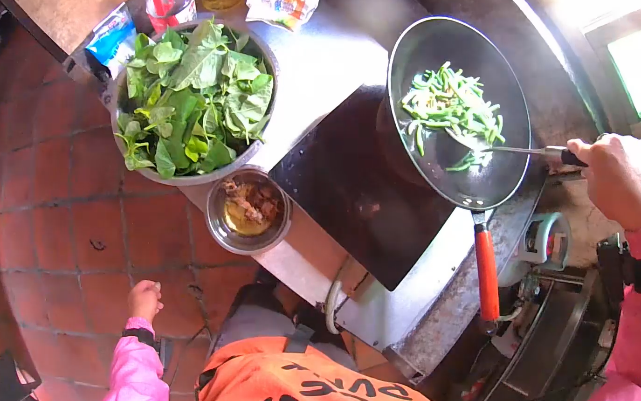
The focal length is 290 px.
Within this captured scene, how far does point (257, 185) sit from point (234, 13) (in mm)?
439

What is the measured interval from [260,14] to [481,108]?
0.480m

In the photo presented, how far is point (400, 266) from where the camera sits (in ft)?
1.833

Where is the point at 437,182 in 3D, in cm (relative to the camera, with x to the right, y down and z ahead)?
(20.5, -3.0, 47.1)

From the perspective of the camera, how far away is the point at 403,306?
666 millimetres

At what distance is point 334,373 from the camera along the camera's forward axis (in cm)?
31.7

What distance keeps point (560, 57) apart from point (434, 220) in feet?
1.607

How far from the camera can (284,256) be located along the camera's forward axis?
59.2cm

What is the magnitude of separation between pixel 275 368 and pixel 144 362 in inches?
9.69

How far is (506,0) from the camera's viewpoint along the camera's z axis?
396 millimetres

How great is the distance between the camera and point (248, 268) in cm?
123.6

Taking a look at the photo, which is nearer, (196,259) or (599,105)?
(599,105)

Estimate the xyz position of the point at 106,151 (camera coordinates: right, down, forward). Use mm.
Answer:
(-1032, -226, 1077)

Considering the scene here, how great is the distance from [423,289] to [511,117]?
47.3cm

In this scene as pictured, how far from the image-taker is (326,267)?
608 mm

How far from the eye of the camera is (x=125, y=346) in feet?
1.135

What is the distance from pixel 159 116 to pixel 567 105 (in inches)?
34.39

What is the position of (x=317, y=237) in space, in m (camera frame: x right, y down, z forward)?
(-0.007, 0.077, 0.600)

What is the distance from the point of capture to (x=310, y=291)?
24.01 inches
